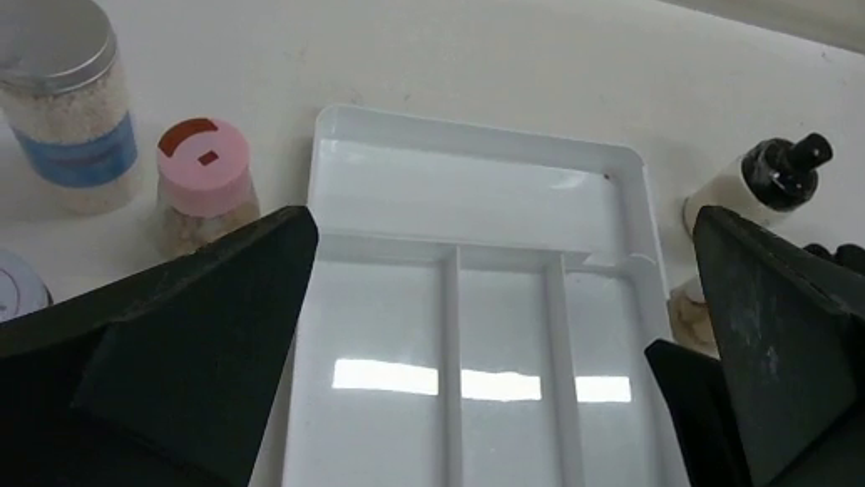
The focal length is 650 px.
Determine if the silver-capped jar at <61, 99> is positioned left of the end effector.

yes

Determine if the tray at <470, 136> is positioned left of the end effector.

yes

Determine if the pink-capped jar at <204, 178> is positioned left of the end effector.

yes

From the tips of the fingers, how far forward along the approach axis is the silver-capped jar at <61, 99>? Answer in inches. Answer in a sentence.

Counting only the direction the gripper points, the silver-capped jar at <61, 99> is ahead of the jaw tips by 5.6 in.

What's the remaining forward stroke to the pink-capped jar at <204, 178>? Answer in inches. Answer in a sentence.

The axial distance from the jaws to the pink-capped jar at <204, 178> is 5.1 in.

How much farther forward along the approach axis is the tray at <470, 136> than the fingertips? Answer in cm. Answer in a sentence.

The approach-axis offset between the TCP and the tray at <470, 136> is 25.9 cm.

